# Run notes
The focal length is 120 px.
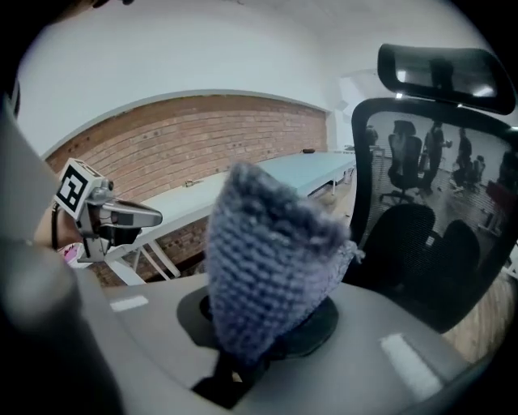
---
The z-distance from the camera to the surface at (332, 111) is 165.9 cm.
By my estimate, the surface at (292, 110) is 132.3 cm from the camera.
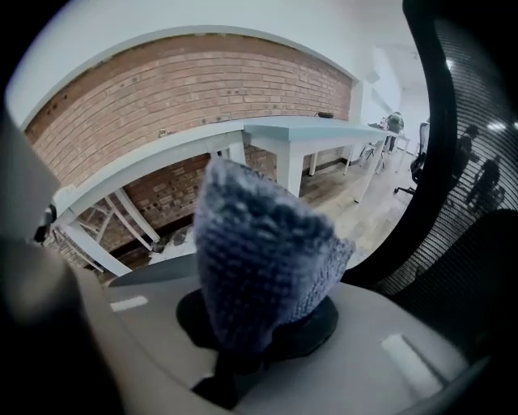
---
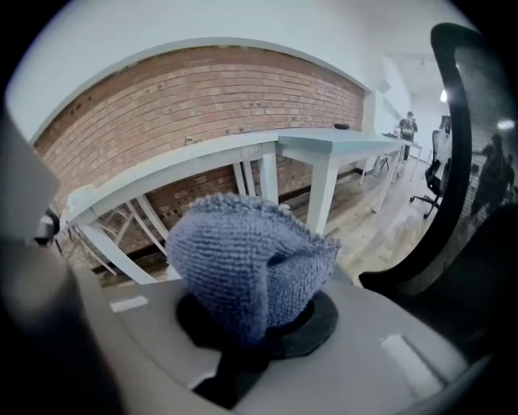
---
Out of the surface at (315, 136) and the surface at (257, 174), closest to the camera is the surface at (315, 136).
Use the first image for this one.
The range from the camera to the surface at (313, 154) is 128.3 cm.
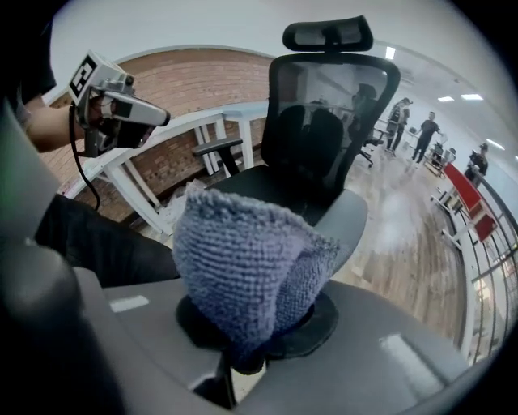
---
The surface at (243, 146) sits 84.3 cm from the camera.
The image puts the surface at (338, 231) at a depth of 19.0 cm.
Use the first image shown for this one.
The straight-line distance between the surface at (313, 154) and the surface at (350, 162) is 56.3 cm.
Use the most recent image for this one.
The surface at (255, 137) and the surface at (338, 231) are 201.6 cm apart.
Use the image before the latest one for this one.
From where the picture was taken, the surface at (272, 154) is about 41.1 cm away.
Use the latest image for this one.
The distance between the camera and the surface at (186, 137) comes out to 110.9 cm.
